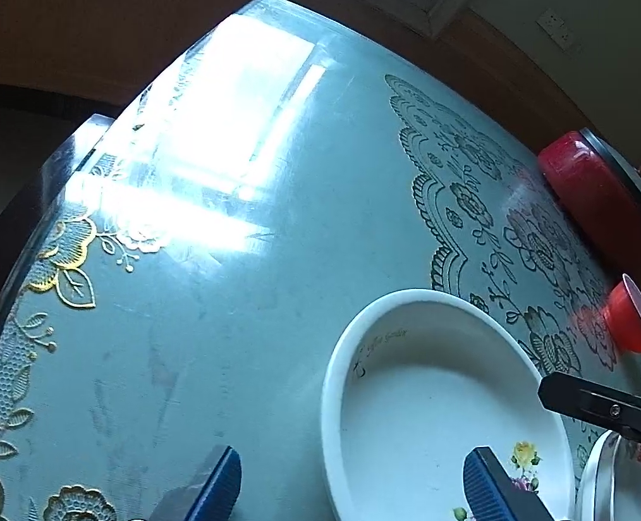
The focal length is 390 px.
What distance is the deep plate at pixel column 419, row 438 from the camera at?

Approx. 15.5 cm.

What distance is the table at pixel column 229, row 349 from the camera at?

Approx. 15.7 cm.

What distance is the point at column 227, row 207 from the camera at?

Approx. 20.8 cm.

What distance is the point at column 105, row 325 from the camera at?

Approx. 13.7 cm.

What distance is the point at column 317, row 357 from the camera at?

Approx. 17.5 cm.

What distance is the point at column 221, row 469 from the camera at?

Approx. 9.7 cm.

